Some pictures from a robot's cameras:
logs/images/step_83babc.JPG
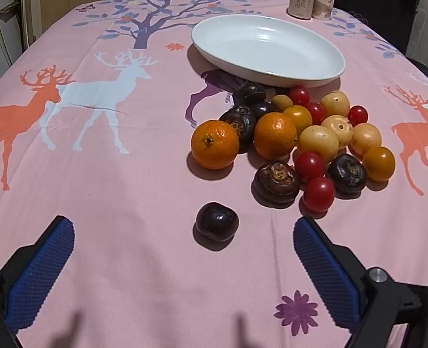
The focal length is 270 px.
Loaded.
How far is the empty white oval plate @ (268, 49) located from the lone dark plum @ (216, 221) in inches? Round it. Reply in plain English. The empty white oval plate @ (268, 49) and the lone dark plum @ (216, 221) sit about 14 in from each other.
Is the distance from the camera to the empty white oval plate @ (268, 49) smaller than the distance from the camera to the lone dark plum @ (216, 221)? No.
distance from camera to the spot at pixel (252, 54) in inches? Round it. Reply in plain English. In this image, the depth of the spot at pixel (252, 54) is roughly 16 in.
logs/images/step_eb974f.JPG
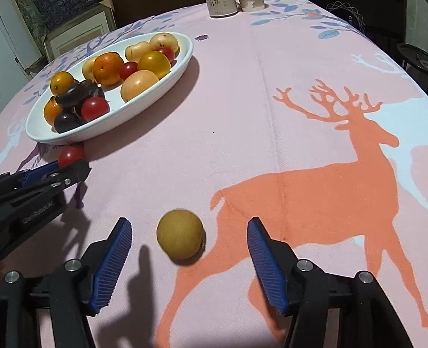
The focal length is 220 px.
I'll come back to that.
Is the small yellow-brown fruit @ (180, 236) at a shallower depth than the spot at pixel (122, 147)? Yes.
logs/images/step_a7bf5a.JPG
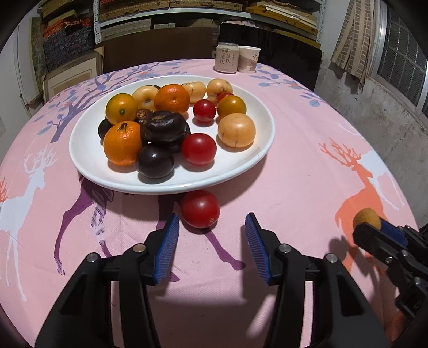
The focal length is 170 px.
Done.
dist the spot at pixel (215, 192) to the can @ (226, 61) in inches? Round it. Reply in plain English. The can @ (226, 61) lies at a distance from the spot at pixel (215, 192) of about 15 in.
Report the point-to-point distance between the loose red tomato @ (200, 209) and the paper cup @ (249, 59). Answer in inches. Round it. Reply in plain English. Measured point to point, the loose red tomato @ (200, 209) and the paper cup @ (249, 59) are 18 in apart.
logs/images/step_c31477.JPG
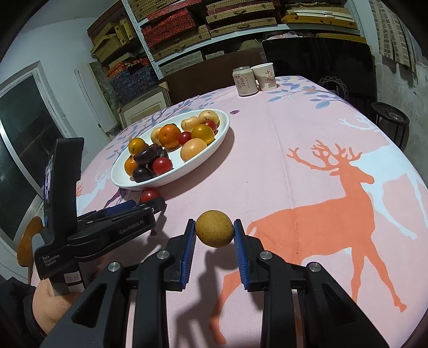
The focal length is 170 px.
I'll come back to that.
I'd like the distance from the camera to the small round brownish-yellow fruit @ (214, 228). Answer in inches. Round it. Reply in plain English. The estimated depth of the small round brownish-yellow fruit @ (214, 228) from the camera is 4 in.
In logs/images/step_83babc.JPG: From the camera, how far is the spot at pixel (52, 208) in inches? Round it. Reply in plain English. The z-distance from the camera to the spot at pixel (52, 208) is 8 in.
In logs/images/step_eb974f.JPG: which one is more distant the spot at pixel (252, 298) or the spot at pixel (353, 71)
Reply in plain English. Of the spot at pixel (252, 298) and the spot at pixel (353, 71), the one with the larger depth is the spot at pixel (353, 71).
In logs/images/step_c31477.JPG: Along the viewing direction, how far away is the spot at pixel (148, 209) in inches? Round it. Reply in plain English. By my estimate, the spot at pixel (148, 209) is 6 in from the camera.
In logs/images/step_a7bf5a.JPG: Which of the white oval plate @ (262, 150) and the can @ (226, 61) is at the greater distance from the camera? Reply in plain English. For the white oval plate @ (262, 150) versus the can @ (226, 61), the deeper object is the can.
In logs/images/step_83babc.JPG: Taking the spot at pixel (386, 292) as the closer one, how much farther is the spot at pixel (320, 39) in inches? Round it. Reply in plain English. The spot at pixel (320, 39) is farther from the camera than the spot at pixel (386, 292) by 14 in.
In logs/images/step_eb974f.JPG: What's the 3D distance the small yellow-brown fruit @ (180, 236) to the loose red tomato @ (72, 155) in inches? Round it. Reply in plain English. A straight line from the small yellow-brown fruit @ (180, 236) to the loose red tomato @ (72, 155) would be 6 in long.
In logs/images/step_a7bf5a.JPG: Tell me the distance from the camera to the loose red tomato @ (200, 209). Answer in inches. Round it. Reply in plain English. The distance between the lens and the loose red tomato @ (200, 209) is 4 in.
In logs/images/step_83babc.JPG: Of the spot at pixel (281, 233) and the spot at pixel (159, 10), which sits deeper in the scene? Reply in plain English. Seen from the camera, of the spot at pixel (281, 233) and the spot at pixel (159, 10) the further one is the spot at pixel (159, 10).
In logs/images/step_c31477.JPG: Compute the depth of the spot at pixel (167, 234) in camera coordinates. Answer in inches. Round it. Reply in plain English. Relative to the camera, the spot at pixel (167, 234) sits at a depth of 7 in.
